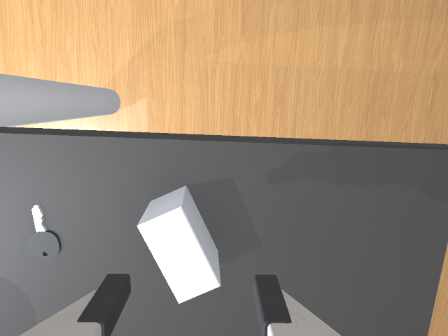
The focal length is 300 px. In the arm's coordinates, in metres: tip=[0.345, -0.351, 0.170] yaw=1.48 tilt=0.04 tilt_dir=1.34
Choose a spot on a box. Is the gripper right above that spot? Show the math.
Box: at (181, 244)
Going straight down, the gripper lands at: (198, 196)
Gap right in the image: about -0.010 m
Gap up in the image: about -0.017 m
Image right, in the arm's axes = (cos(yaw), sin(yaw)) = (cos(1.48), sin(1.48)) = (0.091, 0.996)
Image up, in the arm's axes = (-sin(yaw), cos(yaw)) = (-0.996, 0.091)
Move = gap right * image right + gap up * image up = -0.010 * (0.091, 0.996) + (-0.017) * (-0.996, 0.091) = (0.016, -0.012) m
Goal = tip + move = (0.345, -0.351) + (0.016, -0.012) = (0.361, -0.363) m
Distance to move = sqrt(0.016^2 + (-0.012)^2) = 0.02000 m
Lined up (within 0.02 m)? 0.02000 >= 0.02, so no
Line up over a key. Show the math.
Key: at (43, 238)
Going straight down, the gripper lands at: (198, 196)
Gap right in the image: about -0.125 m
Gap up in the image: about -0.035 m
Image right, in the arm's axes = (cos(yaw), sin(yaw)) = (cos(1.48), sin(1.48)) = (0.091, 0.996)
Image up, in the arm's axes = (-sin(yaw), cos(yaw)) = (-0.996, 0.091)
Move = gap right * image right + gap up * image up = -0.125 * (0.091, 0.996) + (-0.035) * (-0.996, 0.091) = (0.023, -0.128) m
Goal = tip + move = (0.345, -0.351) + (0.023, -0.128) = (0.368, -0.479) m
Distance to move = sqrt(0.023^2 + (-0.128)^2) = 0.130 m
Lined up already (within 0.02 m)? 0.130 >= 0.02, so no
